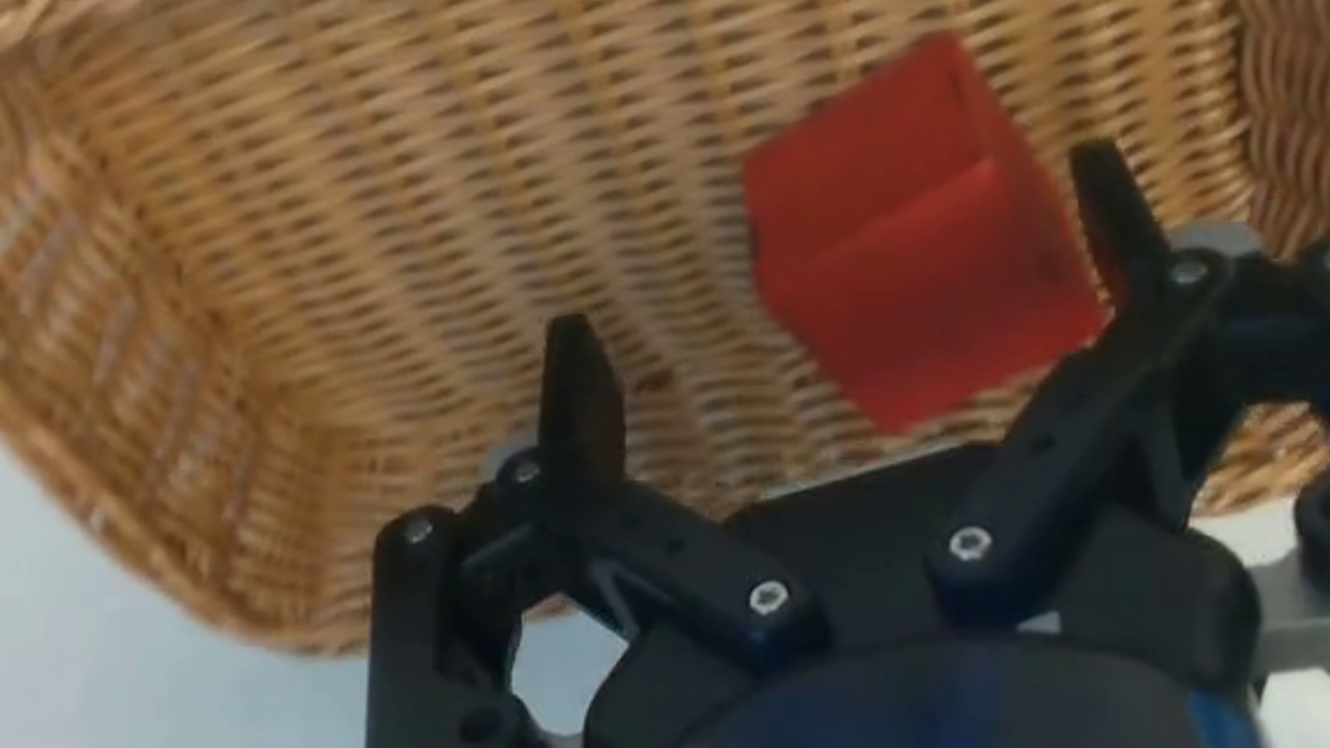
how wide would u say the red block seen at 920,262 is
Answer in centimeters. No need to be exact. 6 cm.
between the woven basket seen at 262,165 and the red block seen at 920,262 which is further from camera The woven basket.
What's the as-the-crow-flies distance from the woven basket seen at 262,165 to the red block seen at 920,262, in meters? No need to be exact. 0.15 m.
